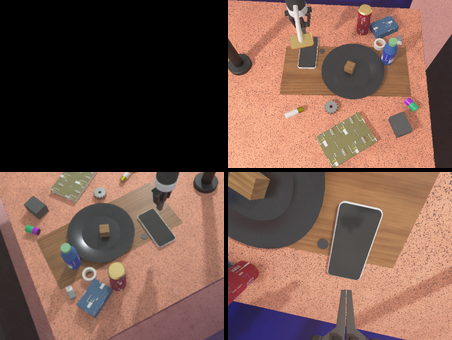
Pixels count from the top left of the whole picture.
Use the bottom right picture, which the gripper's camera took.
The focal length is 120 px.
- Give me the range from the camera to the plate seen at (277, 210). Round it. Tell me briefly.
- 8 inches, roughly.
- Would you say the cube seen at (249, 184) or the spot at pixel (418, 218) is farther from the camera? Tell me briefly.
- The farther one is the spot at pixel (418, 218).
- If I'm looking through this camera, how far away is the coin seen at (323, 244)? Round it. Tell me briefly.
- Roughly 9 inches from the viewpoint.
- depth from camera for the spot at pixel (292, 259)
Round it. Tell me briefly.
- 11 inches or so.
